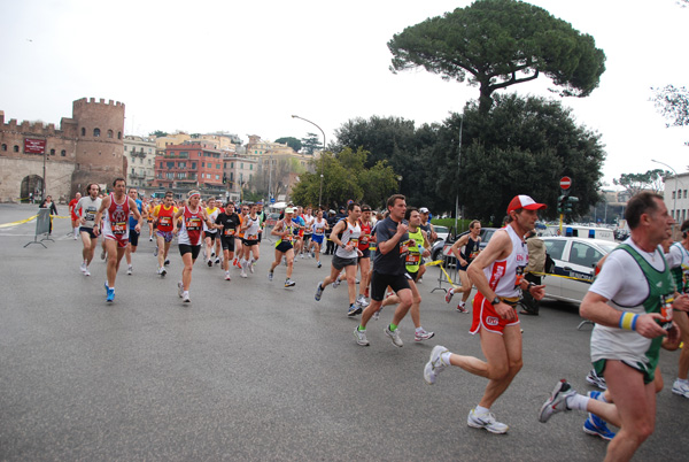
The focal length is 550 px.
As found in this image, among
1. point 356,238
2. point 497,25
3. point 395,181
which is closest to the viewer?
point 356,238

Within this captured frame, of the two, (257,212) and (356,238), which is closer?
(356,238)

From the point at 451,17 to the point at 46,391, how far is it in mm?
36131

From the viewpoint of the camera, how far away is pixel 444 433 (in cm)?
404

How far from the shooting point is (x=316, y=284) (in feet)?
42.3

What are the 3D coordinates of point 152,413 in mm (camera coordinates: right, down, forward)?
(-1462, 1383, 4168)

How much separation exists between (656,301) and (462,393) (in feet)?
7.39

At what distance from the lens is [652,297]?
3.15 m

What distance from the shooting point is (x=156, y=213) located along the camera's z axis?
13.4 m

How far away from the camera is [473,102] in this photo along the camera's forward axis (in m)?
35.7

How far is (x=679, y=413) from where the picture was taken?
4.82 m

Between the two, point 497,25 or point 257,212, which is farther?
point 497,25

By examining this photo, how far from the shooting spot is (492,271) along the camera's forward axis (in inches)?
169

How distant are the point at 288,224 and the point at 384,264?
18.5 ft

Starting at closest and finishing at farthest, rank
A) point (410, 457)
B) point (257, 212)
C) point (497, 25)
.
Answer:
point (410, 457)
point (257, 212)
point (497, 25)

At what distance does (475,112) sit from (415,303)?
2970 cm

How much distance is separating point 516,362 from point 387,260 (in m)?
2.80

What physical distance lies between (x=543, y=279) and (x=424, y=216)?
2.89 metres

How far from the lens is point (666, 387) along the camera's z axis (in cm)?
567

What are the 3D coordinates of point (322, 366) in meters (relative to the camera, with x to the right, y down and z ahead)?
(-0.23, 1.40, 5.71)

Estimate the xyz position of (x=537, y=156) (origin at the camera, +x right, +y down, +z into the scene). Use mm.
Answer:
(11409, -4367, 32344)

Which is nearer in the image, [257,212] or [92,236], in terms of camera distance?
[92,236]

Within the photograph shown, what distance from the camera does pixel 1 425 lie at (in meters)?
3.81
